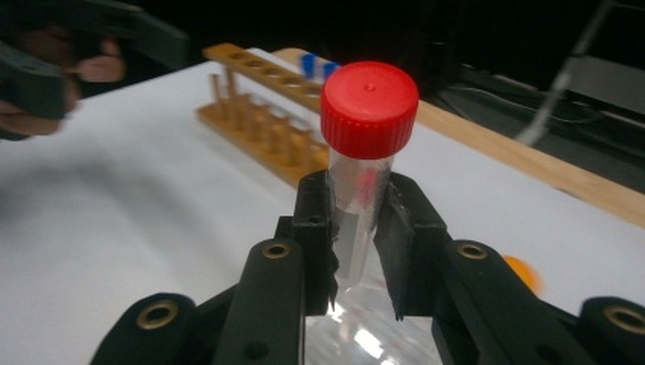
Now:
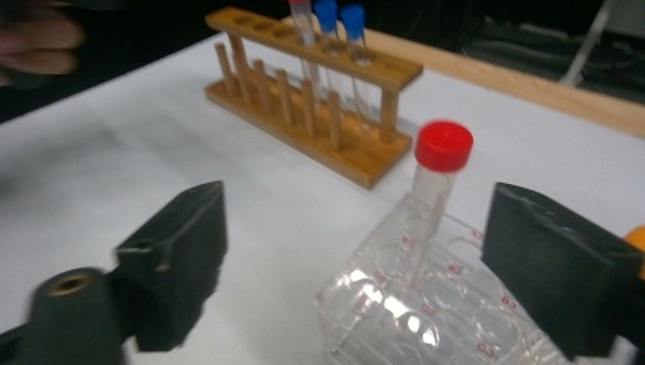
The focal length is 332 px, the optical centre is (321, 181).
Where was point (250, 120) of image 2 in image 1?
[234, 143]
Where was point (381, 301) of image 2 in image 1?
hidden
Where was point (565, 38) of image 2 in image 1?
[533, 90]
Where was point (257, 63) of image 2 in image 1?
[246, 94]
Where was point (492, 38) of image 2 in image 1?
[469, 84]
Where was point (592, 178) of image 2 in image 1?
[517, 221]
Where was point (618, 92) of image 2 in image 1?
[576, 145]
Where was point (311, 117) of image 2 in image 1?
[287, 147]
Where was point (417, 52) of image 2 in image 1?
hidden
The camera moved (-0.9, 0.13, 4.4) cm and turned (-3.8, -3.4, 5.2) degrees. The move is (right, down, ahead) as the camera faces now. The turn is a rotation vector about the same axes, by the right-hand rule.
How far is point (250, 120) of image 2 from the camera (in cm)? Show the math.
Match in image 1: (234, 143)
Lens distortion: small
Without the rotation = (234, 143) rotated by (3.8, 3.4, -5.2) degrees = (250, 128)
Shift in y = 128 - 120 = 8 px, too small to triangulate
Estimated depth ~ 35.3 cm
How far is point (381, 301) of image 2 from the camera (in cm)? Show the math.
Match in image 1: hidden, so can't triangulate
Estimated depth ~ 14.2 cm
